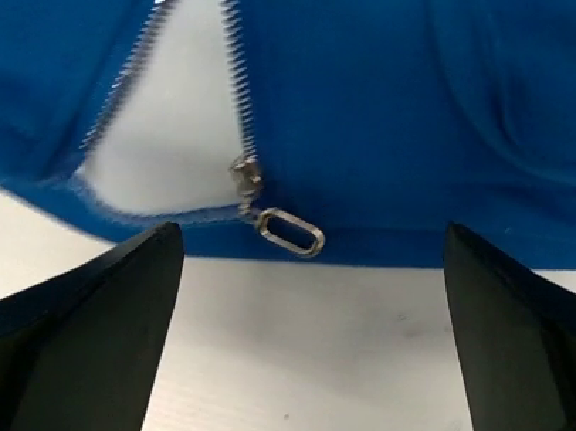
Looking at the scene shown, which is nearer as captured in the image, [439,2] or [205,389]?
[439,2]

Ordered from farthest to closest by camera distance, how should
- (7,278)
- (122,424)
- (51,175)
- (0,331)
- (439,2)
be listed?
(7,278), (51,175), (439,2), (122,424), (0,331)

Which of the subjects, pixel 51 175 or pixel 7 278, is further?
pixel 7 278

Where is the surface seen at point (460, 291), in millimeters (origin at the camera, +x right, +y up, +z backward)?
(42, -18, -133)

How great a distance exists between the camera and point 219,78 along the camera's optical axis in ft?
0.578

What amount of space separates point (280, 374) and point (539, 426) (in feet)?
0.509

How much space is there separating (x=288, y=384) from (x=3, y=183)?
0.430ft

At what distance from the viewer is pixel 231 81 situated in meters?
0.176

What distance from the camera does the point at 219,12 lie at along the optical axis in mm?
167

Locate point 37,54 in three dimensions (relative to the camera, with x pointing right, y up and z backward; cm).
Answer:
(-6.9, 4.4, -15.6)

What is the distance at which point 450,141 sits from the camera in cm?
16.4

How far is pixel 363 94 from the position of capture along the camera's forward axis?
0.162m

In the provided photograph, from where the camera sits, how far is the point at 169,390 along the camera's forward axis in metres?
0.243

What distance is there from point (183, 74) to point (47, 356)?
0.113m

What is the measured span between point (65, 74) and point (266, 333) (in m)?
0.119

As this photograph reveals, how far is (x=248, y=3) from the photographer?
15.5 centimetres

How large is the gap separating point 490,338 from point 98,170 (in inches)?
5.73

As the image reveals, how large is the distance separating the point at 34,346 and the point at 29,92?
0.097 meters

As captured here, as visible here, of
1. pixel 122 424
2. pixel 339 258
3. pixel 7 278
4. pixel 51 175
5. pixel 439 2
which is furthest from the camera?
pixel 7 278

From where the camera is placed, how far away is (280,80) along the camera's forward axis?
16.6cm

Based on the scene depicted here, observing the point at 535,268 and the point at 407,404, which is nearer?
the point at 535,268

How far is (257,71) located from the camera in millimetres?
168

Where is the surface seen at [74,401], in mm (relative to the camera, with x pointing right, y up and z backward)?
(-35, -31, -97)
